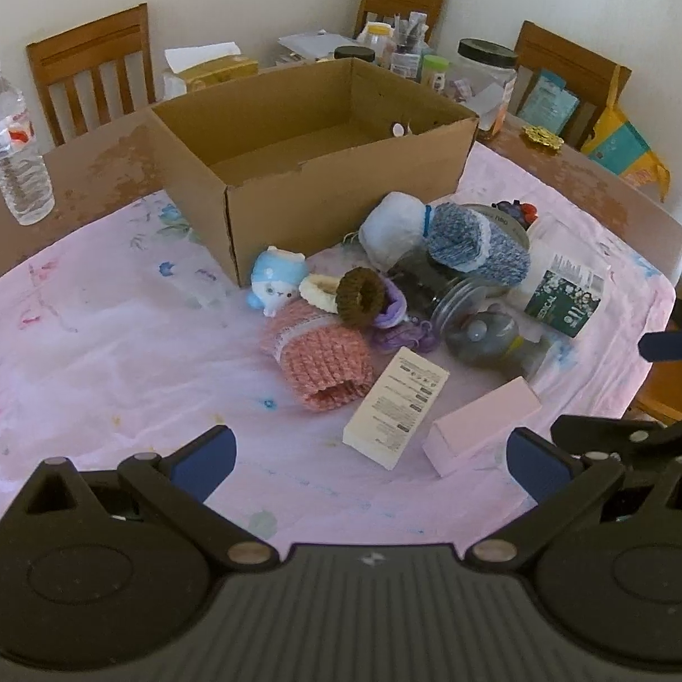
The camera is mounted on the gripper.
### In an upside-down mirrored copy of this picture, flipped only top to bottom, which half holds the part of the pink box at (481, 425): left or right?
right

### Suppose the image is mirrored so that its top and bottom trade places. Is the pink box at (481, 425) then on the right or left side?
right

